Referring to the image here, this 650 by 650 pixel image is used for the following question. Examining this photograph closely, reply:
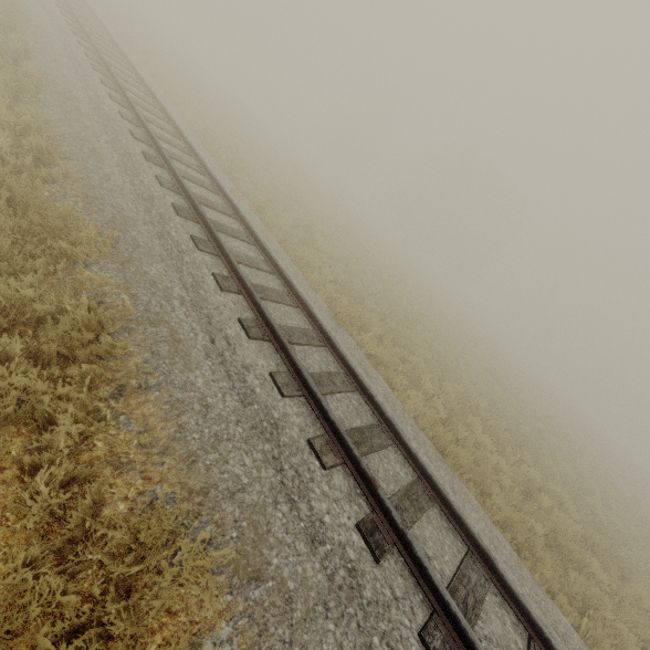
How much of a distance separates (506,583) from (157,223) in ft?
25.2

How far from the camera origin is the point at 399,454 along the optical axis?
5817 millimetres

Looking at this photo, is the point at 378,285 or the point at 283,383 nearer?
the point at 283,383

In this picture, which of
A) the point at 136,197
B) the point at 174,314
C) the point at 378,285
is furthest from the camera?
the point at 378,285

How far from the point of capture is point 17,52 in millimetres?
7988

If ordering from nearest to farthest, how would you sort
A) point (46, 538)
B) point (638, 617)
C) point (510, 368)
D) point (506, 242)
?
point (46, 538), point (638, 617), point (510, 368), point (506, 242)

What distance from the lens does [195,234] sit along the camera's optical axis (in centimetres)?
672

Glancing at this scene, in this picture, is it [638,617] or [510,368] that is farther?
[510,368]

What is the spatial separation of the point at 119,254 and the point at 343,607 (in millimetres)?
5036

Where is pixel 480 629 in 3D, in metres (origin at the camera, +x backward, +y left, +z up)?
(-4.14, -1.78, -3.47)

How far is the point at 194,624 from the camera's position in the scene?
277 cm

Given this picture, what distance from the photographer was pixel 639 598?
30.3ft

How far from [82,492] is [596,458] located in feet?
89.9

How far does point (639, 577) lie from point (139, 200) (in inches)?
660

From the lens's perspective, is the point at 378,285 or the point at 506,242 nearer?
the point at 378,285

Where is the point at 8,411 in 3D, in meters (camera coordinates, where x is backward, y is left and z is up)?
(-3.00, 2.61, -0.71)

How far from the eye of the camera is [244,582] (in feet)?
9.84

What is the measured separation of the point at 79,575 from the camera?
2765 mm

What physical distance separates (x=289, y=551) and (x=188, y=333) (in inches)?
112

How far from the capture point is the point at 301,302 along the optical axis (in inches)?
292

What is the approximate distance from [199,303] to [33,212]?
2.28 metres
